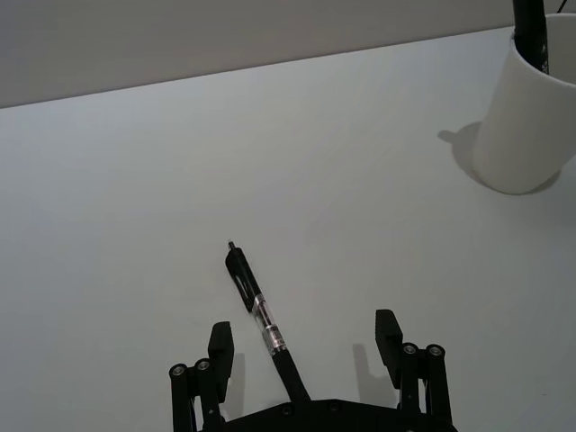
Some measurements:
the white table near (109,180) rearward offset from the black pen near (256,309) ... 7 cm
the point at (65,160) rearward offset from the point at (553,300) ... 8 cm
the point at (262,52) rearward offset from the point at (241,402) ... 19 cm
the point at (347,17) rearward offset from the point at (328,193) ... 9 cm
